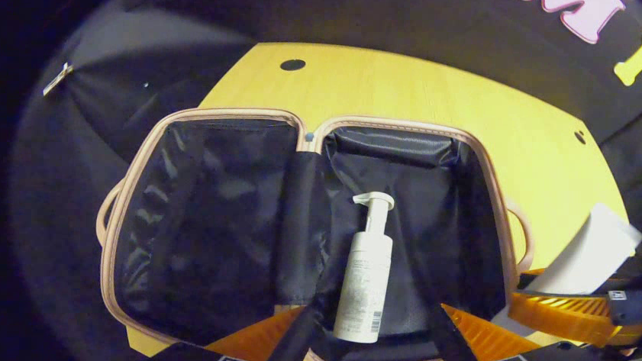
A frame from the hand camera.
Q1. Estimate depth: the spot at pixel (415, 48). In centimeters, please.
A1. 47.9cm

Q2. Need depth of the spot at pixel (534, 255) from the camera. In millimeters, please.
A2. 275mm

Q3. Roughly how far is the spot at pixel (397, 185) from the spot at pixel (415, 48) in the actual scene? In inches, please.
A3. 16.6in

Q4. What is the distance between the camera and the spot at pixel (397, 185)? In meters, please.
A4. 0.322m

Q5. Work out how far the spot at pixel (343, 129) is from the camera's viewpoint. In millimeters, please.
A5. 311mm

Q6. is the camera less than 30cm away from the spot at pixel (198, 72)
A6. no

